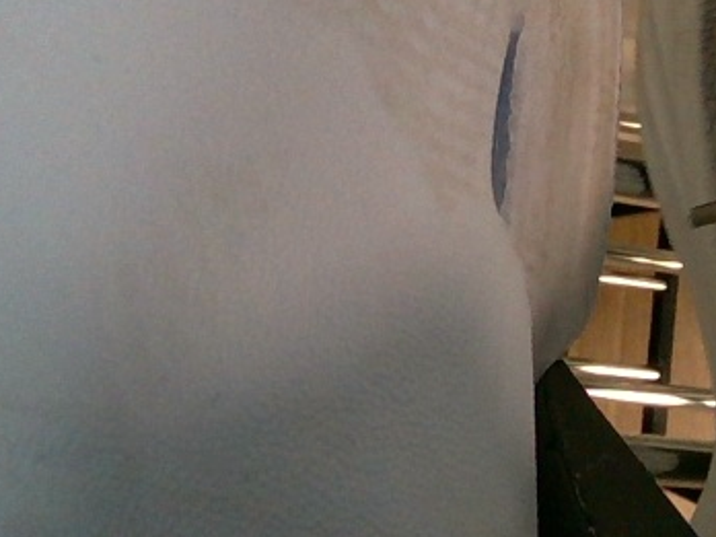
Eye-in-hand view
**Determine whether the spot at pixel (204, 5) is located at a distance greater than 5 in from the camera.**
No

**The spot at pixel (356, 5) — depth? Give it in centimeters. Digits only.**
6.3

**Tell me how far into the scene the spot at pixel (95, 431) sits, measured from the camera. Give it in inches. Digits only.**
2.4

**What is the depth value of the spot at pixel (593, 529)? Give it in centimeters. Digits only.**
6.9

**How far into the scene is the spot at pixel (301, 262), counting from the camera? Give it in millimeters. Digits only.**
62

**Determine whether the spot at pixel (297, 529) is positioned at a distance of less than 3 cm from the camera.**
No

